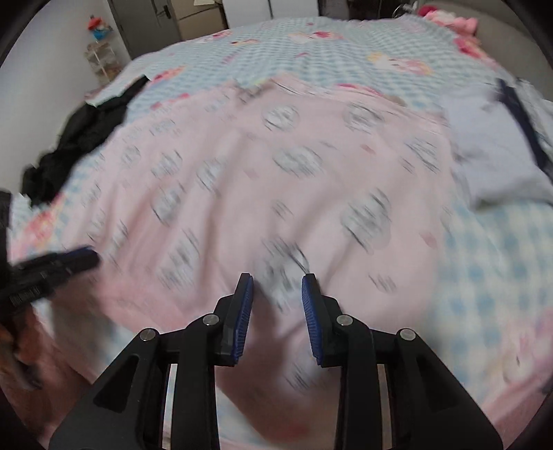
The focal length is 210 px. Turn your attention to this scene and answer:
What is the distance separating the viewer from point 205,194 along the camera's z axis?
18.1 cm

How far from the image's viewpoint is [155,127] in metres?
0.274

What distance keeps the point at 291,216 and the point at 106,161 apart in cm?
34.0

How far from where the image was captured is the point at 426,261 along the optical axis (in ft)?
0.363

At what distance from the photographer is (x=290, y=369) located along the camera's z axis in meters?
0.103

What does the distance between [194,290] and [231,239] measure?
46 mm

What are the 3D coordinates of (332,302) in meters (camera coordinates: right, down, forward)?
(0.027, 0.036, 0.092)

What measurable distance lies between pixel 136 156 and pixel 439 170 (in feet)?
1.181

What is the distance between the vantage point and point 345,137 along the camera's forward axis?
19.4cm

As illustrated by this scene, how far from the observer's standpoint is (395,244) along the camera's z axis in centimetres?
12.2

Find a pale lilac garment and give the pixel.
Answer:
(498,145)

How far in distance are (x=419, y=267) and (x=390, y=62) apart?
1.537ft

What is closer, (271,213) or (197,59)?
(271,213)

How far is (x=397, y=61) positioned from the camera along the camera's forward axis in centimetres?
31.0

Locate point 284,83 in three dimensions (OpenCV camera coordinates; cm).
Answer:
(1.4, -21.8, 27.6)

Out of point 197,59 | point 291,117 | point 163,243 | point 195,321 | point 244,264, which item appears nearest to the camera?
point 195,321

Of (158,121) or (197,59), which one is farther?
(197,59)

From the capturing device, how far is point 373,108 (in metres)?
0.210
